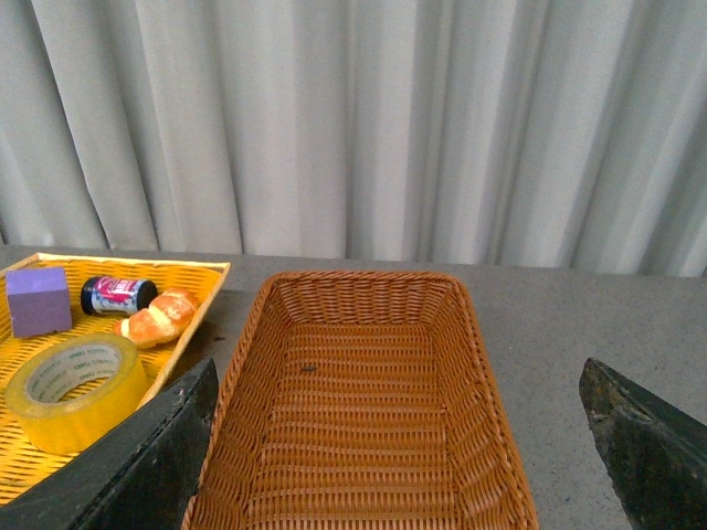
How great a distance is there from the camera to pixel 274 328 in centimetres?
50.4

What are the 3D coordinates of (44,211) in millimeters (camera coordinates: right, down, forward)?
(-502, -96, 707)

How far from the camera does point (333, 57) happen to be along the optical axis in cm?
57.9

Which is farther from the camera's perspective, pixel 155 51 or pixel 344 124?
pixel 344 124

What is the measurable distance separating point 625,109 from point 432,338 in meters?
0.435

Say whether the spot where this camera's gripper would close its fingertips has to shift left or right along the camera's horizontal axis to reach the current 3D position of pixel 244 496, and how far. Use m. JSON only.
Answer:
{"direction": "left", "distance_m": 0.096}

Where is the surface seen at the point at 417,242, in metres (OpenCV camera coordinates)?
(0.105, -0.047, 0.736)

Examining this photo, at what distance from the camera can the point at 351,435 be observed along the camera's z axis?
41.0cm

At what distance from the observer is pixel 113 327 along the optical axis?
0.543 m

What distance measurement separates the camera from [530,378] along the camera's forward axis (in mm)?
492

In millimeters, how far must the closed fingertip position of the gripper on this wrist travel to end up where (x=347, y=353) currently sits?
412

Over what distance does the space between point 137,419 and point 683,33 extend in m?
0.724

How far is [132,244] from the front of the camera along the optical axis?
0.741 m

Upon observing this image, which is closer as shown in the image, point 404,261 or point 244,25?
point 244,25

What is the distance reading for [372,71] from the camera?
23.57 inches

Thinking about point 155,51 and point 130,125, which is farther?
point 130,125

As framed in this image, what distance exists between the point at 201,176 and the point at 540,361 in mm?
529

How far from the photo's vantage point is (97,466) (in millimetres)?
66

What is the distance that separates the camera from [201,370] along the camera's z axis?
91 mm

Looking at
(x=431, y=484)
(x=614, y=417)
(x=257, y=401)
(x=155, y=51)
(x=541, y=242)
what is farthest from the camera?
(x=541, y=242)

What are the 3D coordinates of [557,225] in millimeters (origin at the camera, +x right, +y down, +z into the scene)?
(315, -69, 679)

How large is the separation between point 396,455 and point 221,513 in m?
0.152

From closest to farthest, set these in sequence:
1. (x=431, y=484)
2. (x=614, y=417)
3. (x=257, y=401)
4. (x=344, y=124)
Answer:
(x=614, y=417) < (x=431, y=484) < (x=257, y=401) < (x=344, y=124)

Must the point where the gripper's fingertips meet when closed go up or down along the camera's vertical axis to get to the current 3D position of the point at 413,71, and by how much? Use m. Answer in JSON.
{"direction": "up", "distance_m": 0.286}

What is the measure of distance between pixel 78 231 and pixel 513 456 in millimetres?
734

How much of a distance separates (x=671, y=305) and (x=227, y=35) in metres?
0.724

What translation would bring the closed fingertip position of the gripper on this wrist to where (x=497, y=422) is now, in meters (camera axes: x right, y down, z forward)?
(0.110, 0.102, 0.258)
